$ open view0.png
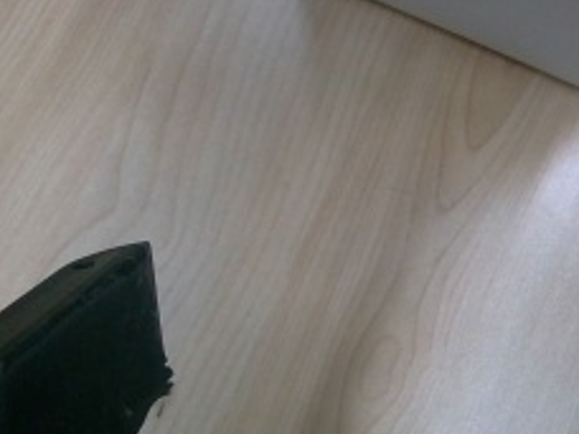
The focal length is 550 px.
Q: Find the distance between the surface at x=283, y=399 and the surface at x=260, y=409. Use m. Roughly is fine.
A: 0.01 m
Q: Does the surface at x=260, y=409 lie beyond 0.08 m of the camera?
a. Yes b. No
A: a
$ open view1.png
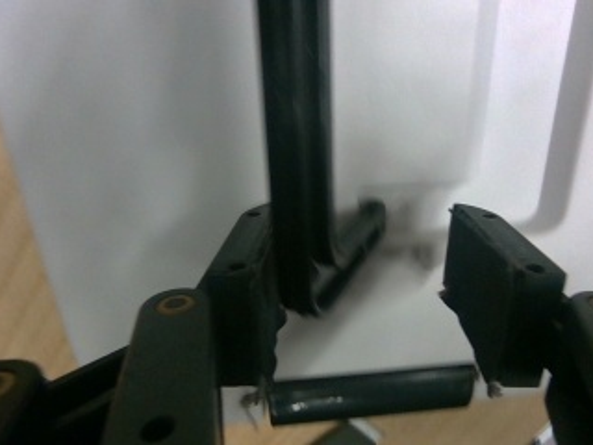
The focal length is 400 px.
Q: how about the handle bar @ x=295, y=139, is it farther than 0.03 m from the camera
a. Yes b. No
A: a
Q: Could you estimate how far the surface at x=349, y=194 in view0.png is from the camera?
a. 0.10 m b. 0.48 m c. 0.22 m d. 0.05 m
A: c
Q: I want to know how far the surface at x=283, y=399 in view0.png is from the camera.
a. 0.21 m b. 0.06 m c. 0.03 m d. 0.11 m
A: a
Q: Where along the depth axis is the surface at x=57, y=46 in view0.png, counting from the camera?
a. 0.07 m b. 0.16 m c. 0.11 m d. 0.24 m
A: d
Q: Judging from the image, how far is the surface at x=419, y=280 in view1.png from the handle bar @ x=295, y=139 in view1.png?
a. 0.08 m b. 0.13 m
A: a
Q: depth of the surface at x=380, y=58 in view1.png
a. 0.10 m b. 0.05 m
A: a
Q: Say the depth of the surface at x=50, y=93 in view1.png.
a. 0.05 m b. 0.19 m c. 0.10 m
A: c
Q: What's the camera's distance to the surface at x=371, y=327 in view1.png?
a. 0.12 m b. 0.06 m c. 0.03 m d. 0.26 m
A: a
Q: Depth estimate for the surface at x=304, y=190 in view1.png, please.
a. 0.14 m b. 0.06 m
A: b
